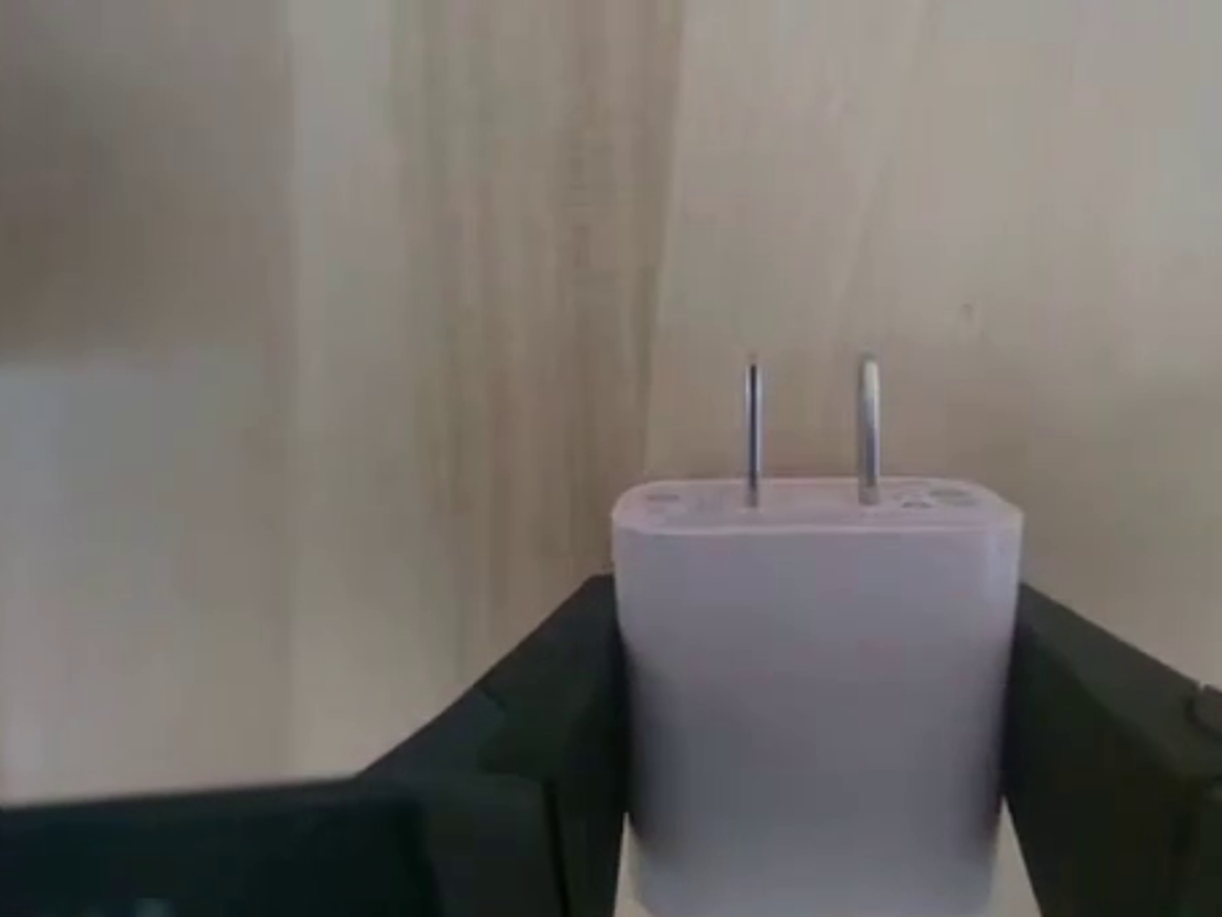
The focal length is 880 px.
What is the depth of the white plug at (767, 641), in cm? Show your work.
Physical span ≈ 3.9 cm
Edge pixels: (625, 644), (1008, 638)
Span in the image = √((1008 - 625)² + (644 - 638)²) = 383 px
Distance from the camera = focal length · physical span / span in the image = 880 · 3.9 / 383 = 9.0 cm
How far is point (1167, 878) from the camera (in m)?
0.07
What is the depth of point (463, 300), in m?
0.11
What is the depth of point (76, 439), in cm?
11.7
